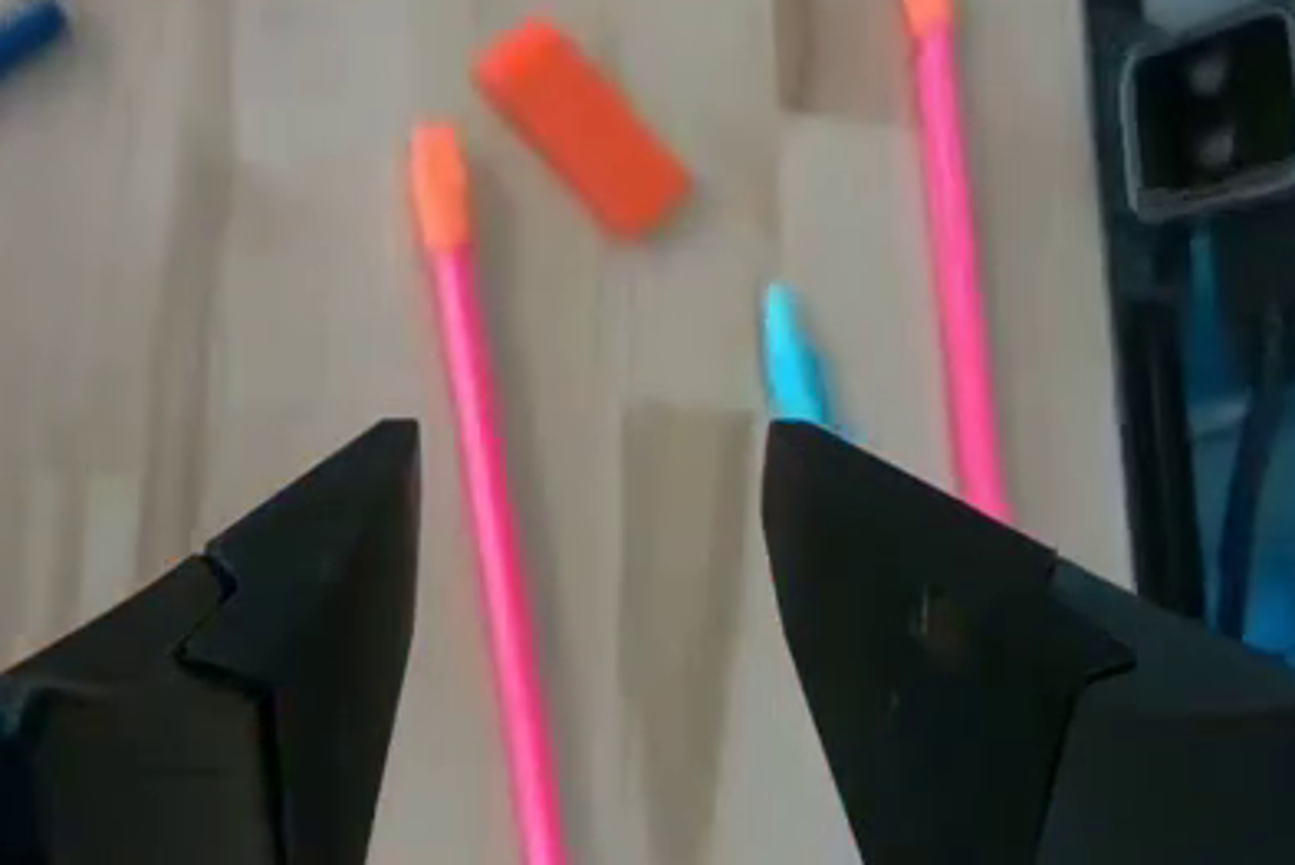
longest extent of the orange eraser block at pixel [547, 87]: 0.051m
